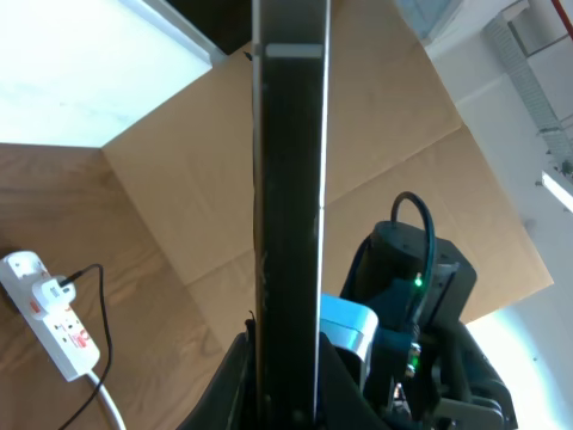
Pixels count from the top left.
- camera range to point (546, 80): 2.73 metres
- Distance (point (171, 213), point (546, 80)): 2.94 metres
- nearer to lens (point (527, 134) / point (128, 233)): Point (128, 233)
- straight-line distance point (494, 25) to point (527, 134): 0.89 metres
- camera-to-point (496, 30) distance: 2.90 metres
